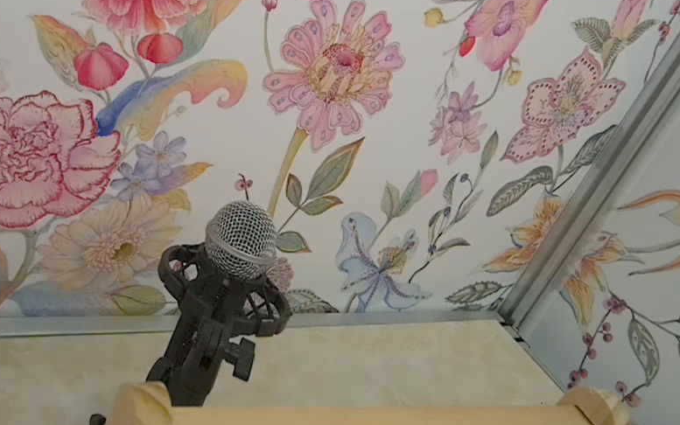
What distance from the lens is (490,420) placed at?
0.881 ft

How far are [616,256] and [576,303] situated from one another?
0.087 m

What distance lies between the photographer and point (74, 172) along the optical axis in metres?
0.485

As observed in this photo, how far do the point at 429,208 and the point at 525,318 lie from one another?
0.316 m

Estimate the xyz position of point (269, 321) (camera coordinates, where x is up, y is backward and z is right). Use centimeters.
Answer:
(-6.5, -39.4, -5.0)

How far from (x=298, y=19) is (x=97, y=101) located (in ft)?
0.632

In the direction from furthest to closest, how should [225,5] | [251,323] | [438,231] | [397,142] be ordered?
1. [438,231]
2. [397,142]
3. [225,5]
4. [251,323]

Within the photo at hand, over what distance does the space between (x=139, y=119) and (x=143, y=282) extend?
0.182 m

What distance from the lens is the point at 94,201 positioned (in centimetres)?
51.3

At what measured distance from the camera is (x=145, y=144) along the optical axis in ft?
1.666

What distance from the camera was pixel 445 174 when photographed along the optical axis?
0.758 meters

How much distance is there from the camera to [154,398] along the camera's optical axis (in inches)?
6.95

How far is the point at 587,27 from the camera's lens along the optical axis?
73.7 centimetres

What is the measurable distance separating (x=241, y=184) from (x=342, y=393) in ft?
0.779

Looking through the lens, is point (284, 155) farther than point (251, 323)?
Yes

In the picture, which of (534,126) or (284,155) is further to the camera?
(534,126)

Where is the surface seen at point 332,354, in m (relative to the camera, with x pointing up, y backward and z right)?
(-0.148, -0.703, -0.016)

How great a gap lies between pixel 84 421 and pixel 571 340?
0.719 meters

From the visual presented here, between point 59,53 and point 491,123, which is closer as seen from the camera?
point 59,53

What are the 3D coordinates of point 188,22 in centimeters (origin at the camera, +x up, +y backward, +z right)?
(14.9, -46.4, -12.7)

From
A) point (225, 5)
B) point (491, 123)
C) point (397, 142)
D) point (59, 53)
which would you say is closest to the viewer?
point (59, 53)

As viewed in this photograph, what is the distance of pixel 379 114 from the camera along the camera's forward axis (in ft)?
2.112

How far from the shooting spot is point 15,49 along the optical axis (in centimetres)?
40.2
